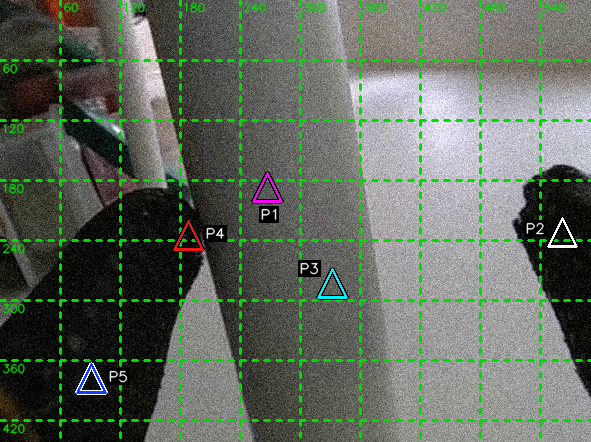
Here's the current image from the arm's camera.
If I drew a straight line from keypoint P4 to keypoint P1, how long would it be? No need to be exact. Straight line: 2 centimetres.
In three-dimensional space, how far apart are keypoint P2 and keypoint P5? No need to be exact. About 7 centimetres.
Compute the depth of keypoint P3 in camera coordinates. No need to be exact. It's roughly 10 centimetres from the lens.
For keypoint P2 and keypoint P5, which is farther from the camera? Farther: keypoint P2
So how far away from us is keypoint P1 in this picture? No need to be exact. I'd estimate 9 centimetres.
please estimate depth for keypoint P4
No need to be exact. Roughly 10 centimetres from the viewpoint.
